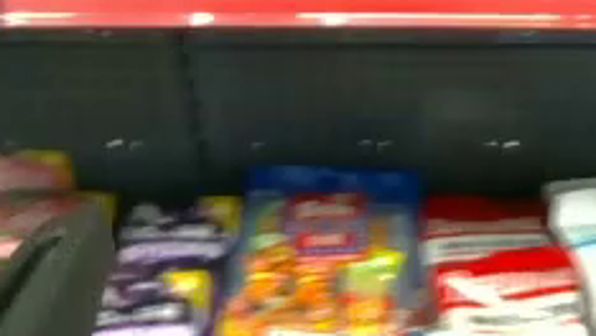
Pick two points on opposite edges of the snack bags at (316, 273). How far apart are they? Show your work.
Real size ≈ 15.8 cm
Opposite edges: (235, 269), (421, 280)
Size in the image = √((421 − 235)² + (280 − 269)²) = 186 px
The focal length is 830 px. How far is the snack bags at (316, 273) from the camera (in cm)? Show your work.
Distance from the camera = focal length × real size / size in the image = 830 × 15.8 / 186 = 70.5 cm
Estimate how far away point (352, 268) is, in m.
0.707
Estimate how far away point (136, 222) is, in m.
0.769
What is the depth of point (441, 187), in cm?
82.2
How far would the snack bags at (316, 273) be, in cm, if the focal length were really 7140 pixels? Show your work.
Distance from the camera = focal length × real size / size in the image = 7140 × 15.8 / 186 = 606.5 cm
